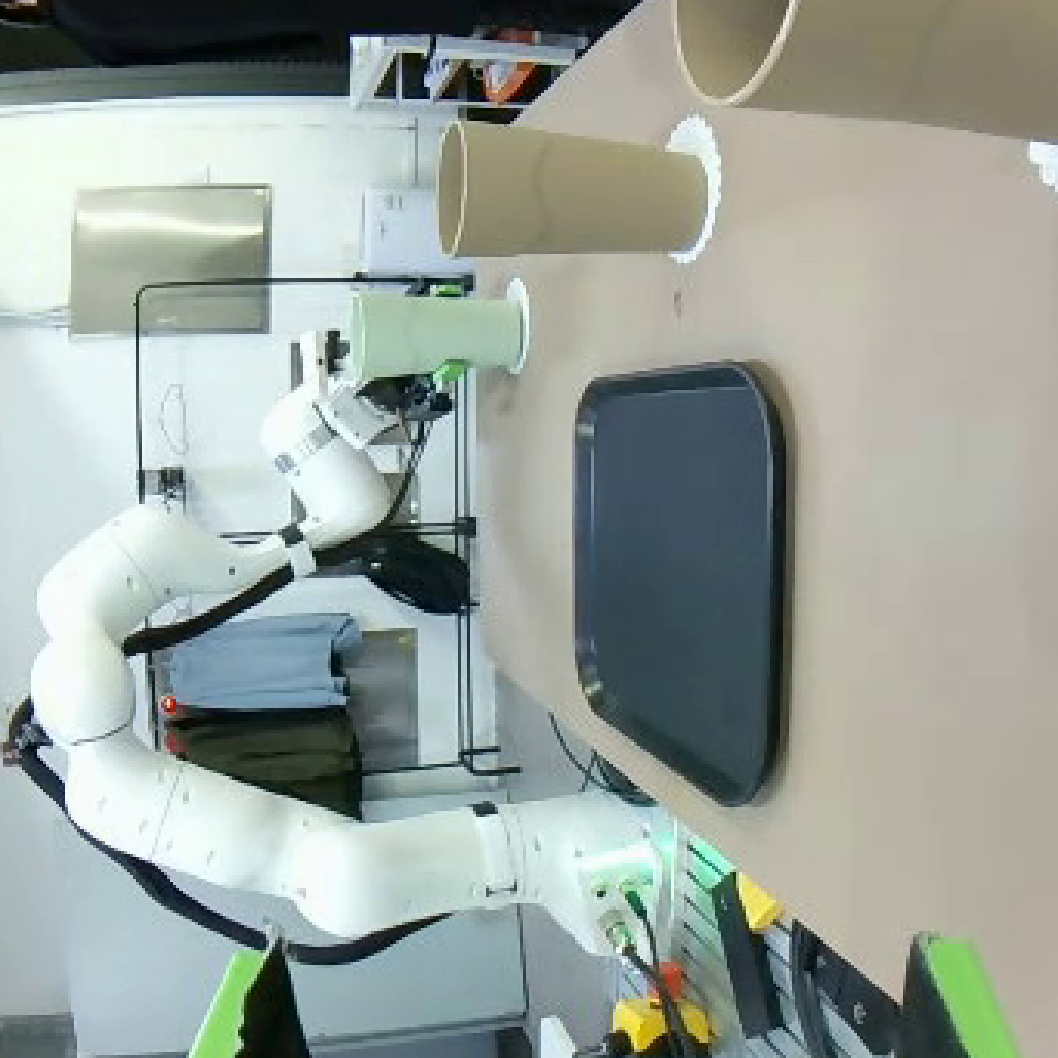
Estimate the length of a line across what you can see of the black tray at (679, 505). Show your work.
Physical size ≈ 26.6 cm
Edge pixels: (680, 369), (680, 771)
Apparent size = 771 - 369 = 402 px
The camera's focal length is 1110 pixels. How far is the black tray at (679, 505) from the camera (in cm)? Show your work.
Depth = focal length · physical size / apparent size = 1110 · 26.6 / 402 = 73.4 cm
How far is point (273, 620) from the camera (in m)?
4.382
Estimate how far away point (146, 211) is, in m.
3.927
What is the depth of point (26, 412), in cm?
394.9
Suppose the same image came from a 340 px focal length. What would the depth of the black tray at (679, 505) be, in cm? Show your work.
Depth = focal length · physical size / apparent size = 340 · 26.6 / 402 = 22.5 cm
